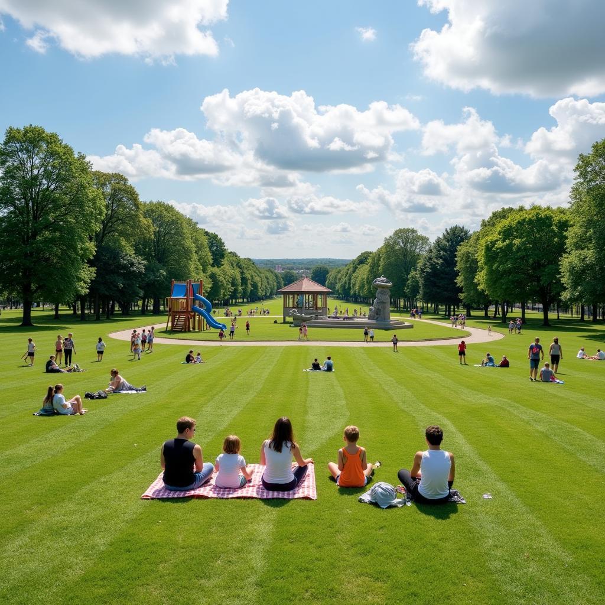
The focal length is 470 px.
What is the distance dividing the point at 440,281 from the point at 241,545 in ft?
248

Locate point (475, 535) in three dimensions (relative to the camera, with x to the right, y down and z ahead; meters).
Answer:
(2.54, 3.42, 6.96)

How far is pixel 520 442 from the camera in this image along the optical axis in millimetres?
11117

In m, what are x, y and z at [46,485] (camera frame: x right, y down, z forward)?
(-4.63, 3.31, 8.59)

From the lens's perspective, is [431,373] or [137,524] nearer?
[137,524]

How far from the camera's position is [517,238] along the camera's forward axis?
55750mm

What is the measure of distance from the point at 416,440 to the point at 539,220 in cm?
5276

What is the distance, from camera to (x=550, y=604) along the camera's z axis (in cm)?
546

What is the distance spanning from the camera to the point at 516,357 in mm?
28797

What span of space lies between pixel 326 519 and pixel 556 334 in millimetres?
44746

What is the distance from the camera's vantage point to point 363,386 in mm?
19047

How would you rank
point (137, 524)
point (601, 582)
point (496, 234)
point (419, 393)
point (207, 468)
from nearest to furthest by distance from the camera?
1. point (601, 582)
2. point (137, 524)
3. point (207, 468)
4. point (419, 393)
5. point (496, 234)

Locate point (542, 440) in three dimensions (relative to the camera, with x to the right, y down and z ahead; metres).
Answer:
(5.70, 3.28, 11.29)

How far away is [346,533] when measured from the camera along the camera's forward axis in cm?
699

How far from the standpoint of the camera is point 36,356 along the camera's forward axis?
1093 inches

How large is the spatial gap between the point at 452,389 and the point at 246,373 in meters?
9.24

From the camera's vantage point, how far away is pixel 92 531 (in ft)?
23.0

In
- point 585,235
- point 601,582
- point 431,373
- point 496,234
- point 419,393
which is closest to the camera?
point 601,582

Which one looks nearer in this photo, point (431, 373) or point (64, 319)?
point (431, 373)

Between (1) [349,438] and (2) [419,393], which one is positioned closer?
(1) [349,438]

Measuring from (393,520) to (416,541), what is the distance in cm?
68

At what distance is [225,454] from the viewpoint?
841 cm

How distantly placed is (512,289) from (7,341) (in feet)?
168
